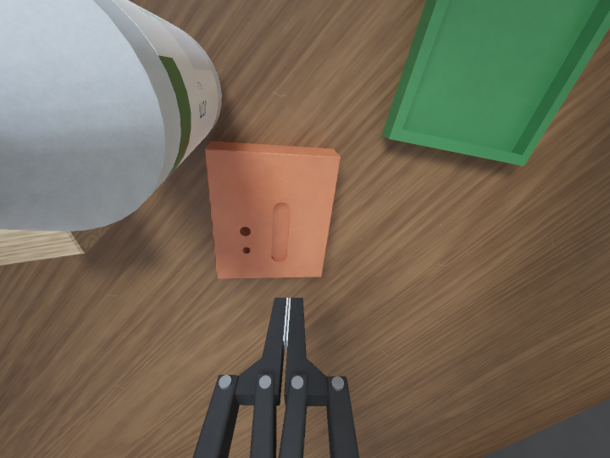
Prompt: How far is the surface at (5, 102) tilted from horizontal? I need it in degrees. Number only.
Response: 58

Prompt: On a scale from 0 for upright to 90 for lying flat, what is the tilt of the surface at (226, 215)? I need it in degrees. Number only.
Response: 90

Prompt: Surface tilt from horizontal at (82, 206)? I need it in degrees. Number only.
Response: 58

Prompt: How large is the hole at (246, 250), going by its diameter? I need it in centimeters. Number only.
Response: 0.6

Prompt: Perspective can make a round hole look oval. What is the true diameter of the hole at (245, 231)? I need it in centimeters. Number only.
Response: 0.7

